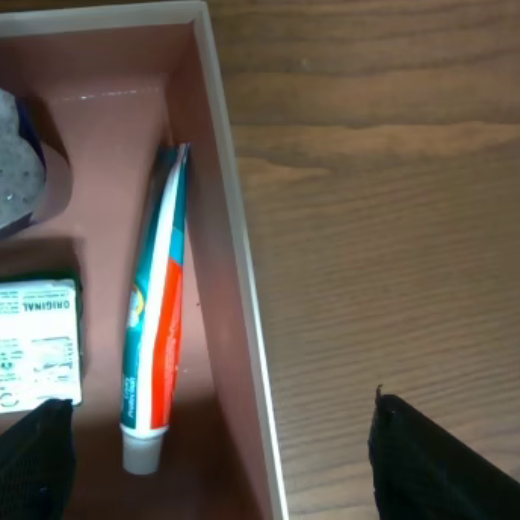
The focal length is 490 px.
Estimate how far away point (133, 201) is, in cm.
22.4
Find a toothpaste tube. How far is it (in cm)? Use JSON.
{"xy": [150, 366], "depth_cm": 20.6}
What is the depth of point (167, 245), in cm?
19.9
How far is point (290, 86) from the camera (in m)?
0.237
